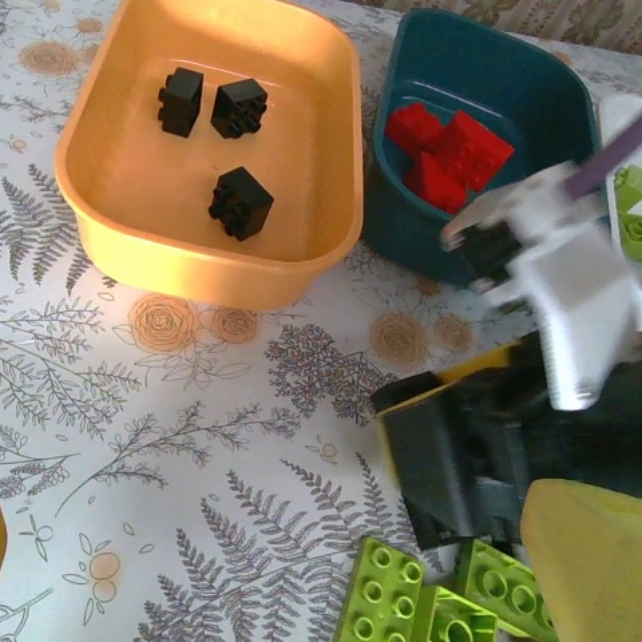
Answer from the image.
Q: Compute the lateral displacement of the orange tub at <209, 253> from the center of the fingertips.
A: 0.9 in left, more or less.
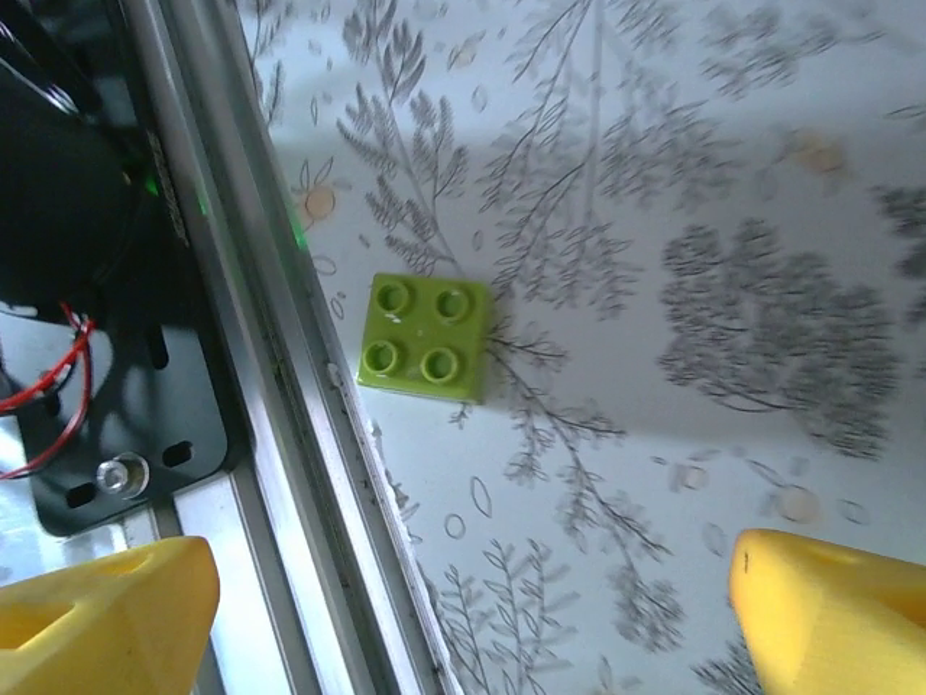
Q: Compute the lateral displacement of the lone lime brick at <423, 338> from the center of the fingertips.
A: 0.5 in left, more or less.
